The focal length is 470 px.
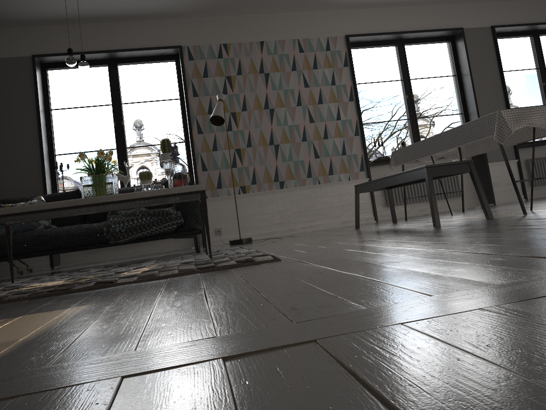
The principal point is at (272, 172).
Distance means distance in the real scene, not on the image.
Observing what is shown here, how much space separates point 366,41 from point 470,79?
5.26ft

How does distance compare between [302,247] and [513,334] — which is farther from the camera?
[302,247]

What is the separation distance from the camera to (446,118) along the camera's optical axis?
4117 cm

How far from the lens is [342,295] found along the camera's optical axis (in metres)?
1.19

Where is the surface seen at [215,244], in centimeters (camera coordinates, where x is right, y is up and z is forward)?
(-72, -90, 593)

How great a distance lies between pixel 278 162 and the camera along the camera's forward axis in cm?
623

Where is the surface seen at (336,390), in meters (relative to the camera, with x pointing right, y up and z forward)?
(0.08, -0.27, 0.58)

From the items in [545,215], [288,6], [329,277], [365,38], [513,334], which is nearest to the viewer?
[513,334]

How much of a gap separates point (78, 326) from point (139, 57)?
552 centimetres

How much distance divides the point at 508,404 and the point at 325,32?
256 inches

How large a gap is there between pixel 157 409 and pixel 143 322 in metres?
0.66

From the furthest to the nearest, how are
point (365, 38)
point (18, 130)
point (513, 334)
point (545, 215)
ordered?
point (365, 38), point (18, 130), point (545, 215), point (513, 334)

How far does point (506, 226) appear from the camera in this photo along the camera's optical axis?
2670 mm

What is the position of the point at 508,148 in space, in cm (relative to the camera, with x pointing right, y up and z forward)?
(343, 36, 686)

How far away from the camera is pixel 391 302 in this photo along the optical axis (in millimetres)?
1018

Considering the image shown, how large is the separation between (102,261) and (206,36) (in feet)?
10.4

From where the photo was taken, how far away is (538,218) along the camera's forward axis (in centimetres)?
288

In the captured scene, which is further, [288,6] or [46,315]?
[288,6]

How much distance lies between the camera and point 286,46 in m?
6.45

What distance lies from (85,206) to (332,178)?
12.9 feet

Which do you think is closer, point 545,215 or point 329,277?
point 329,277

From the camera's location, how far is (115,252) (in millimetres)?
5994

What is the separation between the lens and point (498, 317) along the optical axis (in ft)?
2.57
